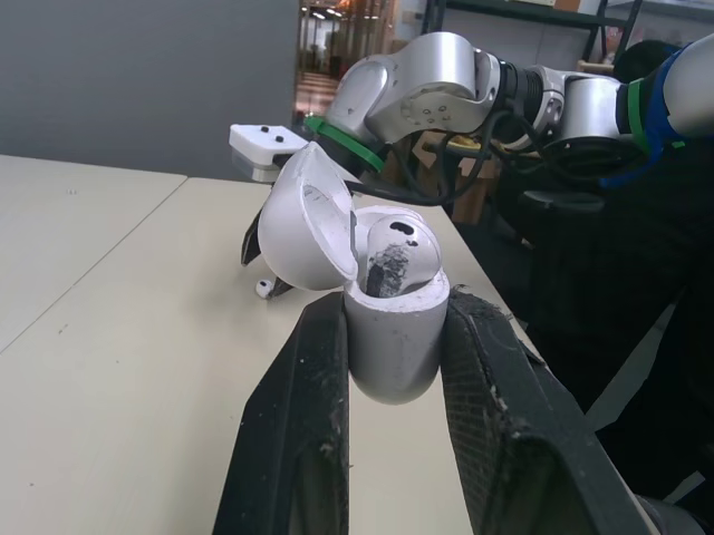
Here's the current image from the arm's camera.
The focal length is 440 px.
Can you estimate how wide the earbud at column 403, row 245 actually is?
14 mm
